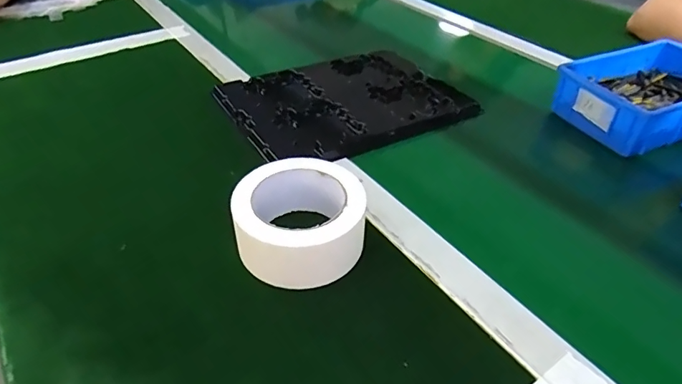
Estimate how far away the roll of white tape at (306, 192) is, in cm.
41.1
